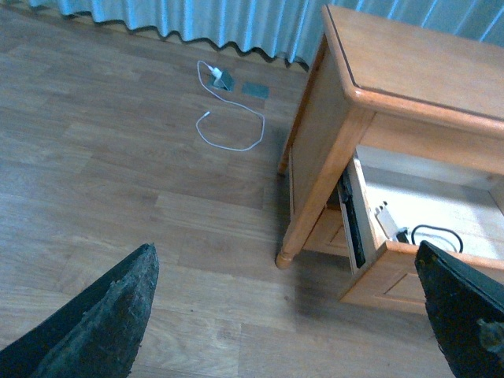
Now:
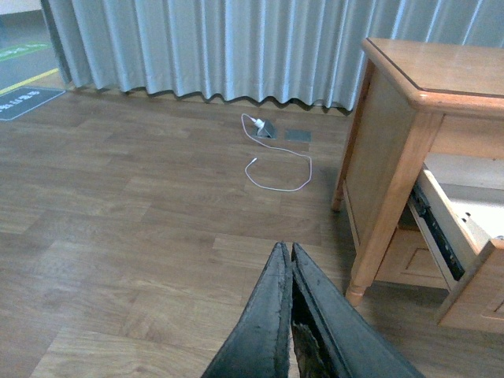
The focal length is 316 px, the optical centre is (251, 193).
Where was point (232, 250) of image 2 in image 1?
[175, 208]
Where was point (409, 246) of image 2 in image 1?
[334, 223]
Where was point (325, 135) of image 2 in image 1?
[283, 93]
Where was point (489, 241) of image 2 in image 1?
[384, 242]
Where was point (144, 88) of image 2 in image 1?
[90, 13]
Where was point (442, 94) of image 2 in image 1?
[374, 93]
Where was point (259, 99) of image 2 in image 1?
[219, 44]
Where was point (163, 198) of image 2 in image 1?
[106, 149]
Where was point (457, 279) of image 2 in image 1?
[359, 267]
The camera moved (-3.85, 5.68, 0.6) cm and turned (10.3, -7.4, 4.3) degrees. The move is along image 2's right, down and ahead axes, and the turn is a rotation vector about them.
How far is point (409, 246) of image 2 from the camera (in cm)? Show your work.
In image 1: (334, 223)
Lens distortion: small
With the camera's turn undone = (334, 223) rotated by (-10.3, 7.4, -4.3) degrees = (388, 276)
Shift in y = 276 − 246 = 30 px
Pixels from centre = 276 − 193 = 83 px
Depth = (focal length × move down − pixels from centre × move ahead) / shift = (316 × 5.68 − 83 × 0.6) / 30 = (1794.88 − 49.8) / 30 = 1745.08 / 30 = 58.2 cm
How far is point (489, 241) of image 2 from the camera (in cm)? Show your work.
In image 1: (384, 242)
Lens distortion: small
With the camera's turn undone = (384, 242) rotated by (-10.3, 7.4, -4.3) degrees = (449, 295)
Shift in y = 295 − 241 = 54 px
Pixels from centre = 295 − 193 = 102 px
Depth = (focal length × move down − pixels from centre × move ahead) / shift = (316 × 5.68 − 102 × 0.6) / 54 = (1794.88 − 61.2) / 54 = 1733.68 / 54 = 32.1 cm
